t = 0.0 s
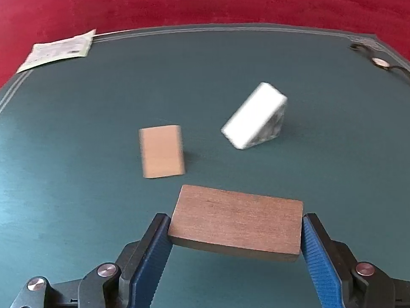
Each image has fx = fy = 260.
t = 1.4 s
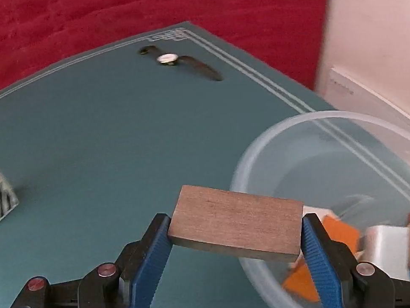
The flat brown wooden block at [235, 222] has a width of 29 mm.
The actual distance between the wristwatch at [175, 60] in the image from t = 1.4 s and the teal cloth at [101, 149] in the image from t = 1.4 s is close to 198 mm.
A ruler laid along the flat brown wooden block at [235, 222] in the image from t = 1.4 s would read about 59 mm.
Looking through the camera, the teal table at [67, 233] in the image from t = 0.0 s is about 153 mm away.
